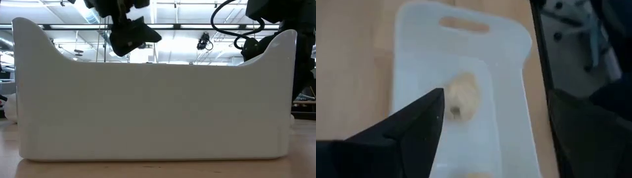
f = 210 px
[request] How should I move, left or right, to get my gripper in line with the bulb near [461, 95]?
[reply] left
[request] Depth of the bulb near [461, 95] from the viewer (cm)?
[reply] 20.8 cm
